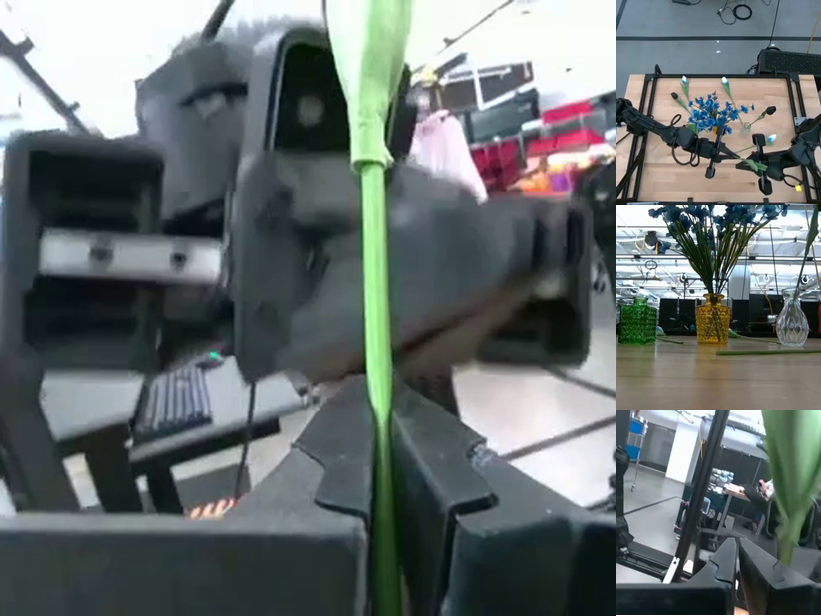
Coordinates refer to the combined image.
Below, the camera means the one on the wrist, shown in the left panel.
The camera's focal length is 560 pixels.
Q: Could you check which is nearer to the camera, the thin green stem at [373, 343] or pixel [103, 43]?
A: the thin green stem at [373, 343]
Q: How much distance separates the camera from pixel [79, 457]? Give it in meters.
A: 1.086 m
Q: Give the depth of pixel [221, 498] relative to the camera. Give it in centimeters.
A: 276.6 cm
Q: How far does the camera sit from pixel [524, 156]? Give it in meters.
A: 5.205 m
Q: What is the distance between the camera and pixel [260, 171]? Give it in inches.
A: 5.7 in
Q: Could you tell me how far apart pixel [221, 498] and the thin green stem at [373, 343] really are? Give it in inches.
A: 112.8 in
